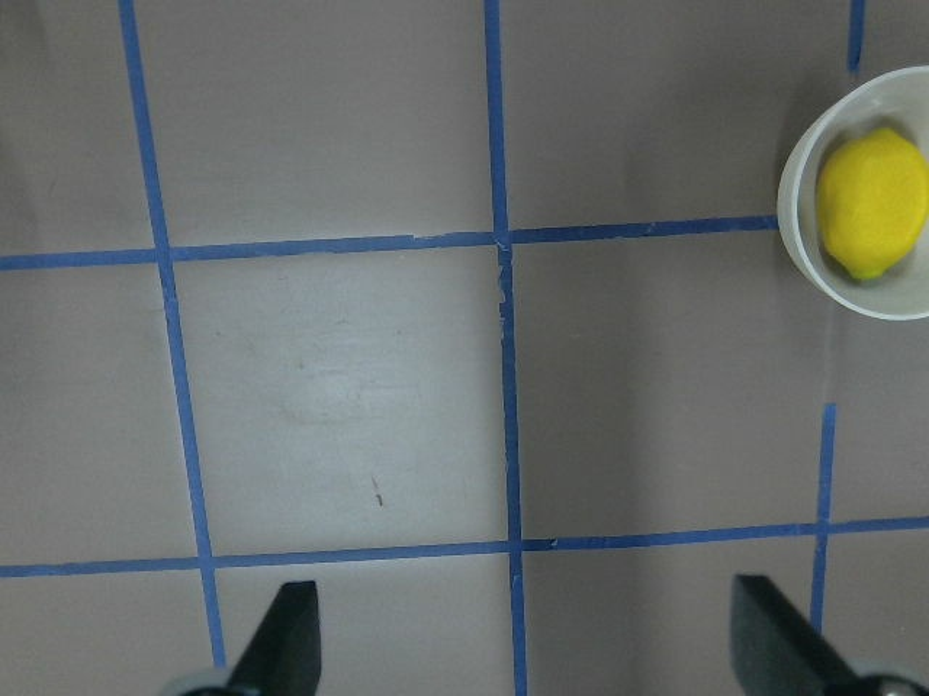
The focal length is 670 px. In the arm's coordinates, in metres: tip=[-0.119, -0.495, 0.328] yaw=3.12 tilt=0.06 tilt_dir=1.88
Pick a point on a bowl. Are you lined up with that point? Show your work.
Bowl: pixel (891, 100)
Spot straight below the gripper: (479, 351)
Offset right in the image ≈ 0.267 m
Offset up in the image ≈ 0.165 m
Image right, in the arm's axes = (cos(yaw), sin(yaw)) = (cos(3.12), sin(3.12)) = (-1.000, 0.022)
Image up, in the arm's axes = (-sin(yaw), cos(yaw)) = (-0.022, -1.000)
Move = offset right × image right + offset up × image up = 0.267 × (-1.000, 0.022) + 0.165 × (-0.022, -1.000) = (-0.271, -0.159) m
Target = tip + move = (-0.119, -0.495) + (-0.271, -0.159) = (-0.390, -0.654) m
Distance to move = √((-0.271)² + (-0.159)²) = 0.314 m
Lined up (within 0.02 m)? 0.314 ≥ 0.02, so no
